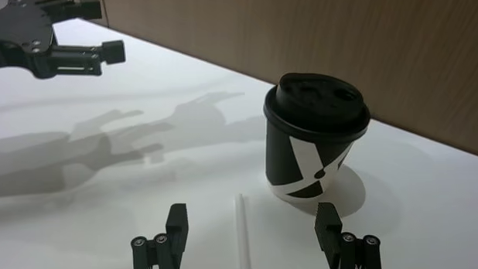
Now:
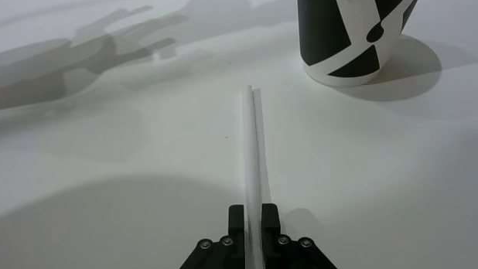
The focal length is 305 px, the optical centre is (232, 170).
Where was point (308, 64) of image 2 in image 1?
[272, 184]
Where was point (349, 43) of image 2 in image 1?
[302, 178]
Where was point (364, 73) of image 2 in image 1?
[312, 195]
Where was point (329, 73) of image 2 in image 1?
[288, 194]
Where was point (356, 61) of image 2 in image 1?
[307, 189]
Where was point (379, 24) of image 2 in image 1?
[322, 169]
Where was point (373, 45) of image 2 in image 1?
[318, 180]
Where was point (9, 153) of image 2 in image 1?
[8, 242]
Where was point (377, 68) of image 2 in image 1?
[321, 192]
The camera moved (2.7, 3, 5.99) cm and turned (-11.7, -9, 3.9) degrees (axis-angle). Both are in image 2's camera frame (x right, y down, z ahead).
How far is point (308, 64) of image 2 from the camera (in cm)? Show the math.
In image 1: (272, 184)
Lens distortion: small
Without the rotation = (272, 184) rotated by (11.7, 9, -3.9) degrees = (322, 116)
Parallax in y = 116 − 64 = 52 px
Pixels from centre = 116 − 170 = -54 px
Depth = (focal length × move down − pixels from centre × move ahead) / parallax = (305 × 3 − (-54) × 5.99) / 52 = (915 − (-323.46)) / 52 = 1238.46 / 52 = 23.8 cm
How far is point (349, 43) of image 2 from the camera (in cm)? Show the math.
In image 1: (302, 178)
Lens distortion: small
Without the rotation = (302, 178) rotated by (11.7, 9, -3.9) degrees = (355, 107)
Parallax in y = 107 − 43 = 64 px
Pixels from centre = 107 − 170 = -63 px
Depth = (focal length × move down − pixels from centre × move ahead) / parallax = (305 × 3 − (-63) × 5.99) / 64 = (915 − (-377.37)) / 64 = 1292.37 / 64 = 20.2 cm
